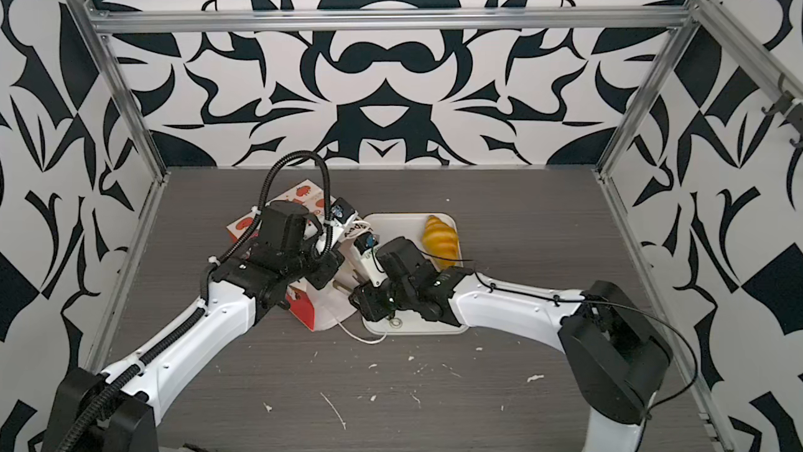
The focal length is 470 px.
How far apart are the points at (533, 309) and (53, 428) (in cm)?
50.6
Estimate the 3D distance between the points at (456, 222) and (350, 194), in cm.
31.2
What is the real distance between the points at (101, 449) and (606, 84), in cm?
117.0
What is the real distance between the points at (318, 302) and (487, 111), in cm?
62.5
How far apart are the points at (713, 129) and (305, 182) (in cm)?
82.1
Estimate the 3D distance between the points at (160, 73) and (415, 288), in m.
0.77
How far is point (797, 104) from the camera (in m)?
0.69
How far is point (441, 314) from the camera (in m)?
0.67
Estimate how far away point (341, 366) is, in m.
0.90
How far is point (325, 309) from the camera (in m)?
0.95
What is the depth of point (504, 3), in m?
0.95
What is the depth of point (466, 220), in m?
1.12
